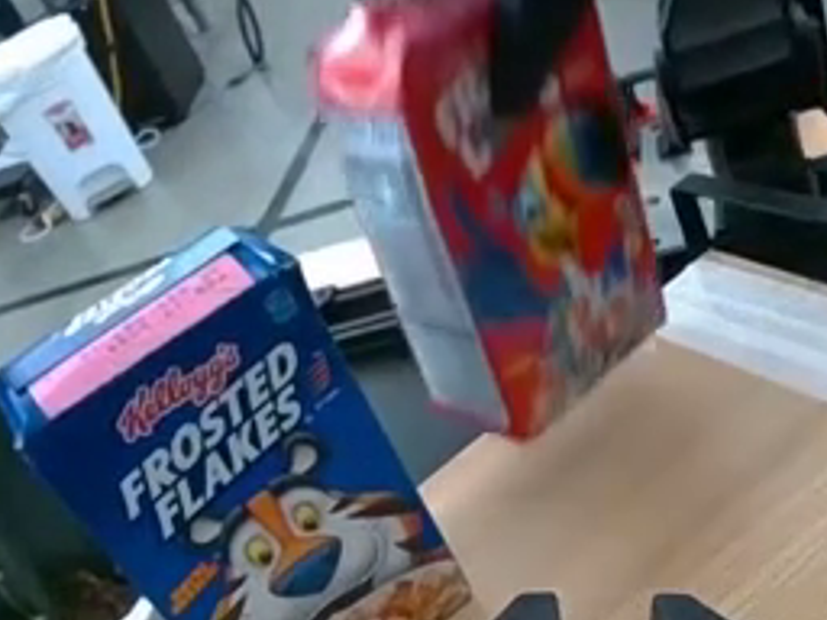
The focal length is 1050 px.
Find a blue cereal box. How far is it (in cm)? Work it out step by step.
Location: (195, 427)
Opposite edges: (124, 570), (368, 400)
Apparent span = sqrt((368 - 124)^2 + (570 - 400)^2) = 297 px
True span ≈ 7.1 cm
Distance = focal length * true span / apparent span = 1050 * 7.1 / 297 = 25.1 cm
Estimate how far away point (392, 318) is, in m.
0.728
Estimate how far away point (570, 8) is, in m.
0.269
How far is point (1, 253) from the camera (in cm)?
374.6
